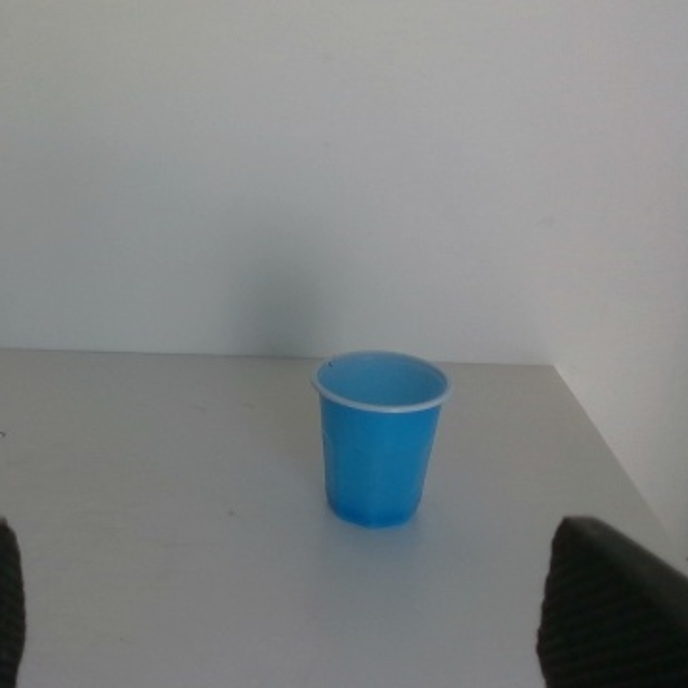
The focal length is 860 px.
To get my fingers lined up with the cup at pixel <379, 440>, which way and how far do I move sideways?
6.0cm to the right
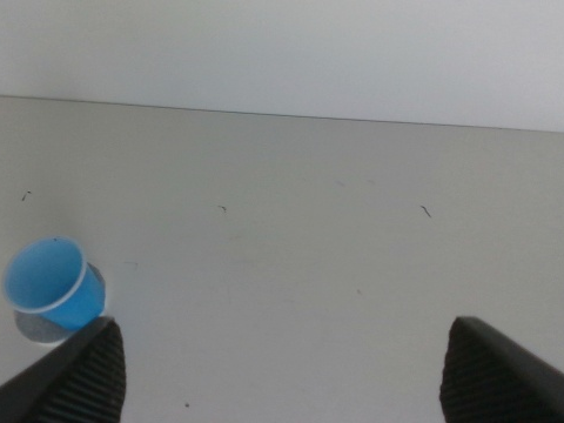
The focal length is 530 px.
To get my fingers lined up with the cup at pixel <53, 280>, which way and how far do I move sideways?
19.4cm to the left
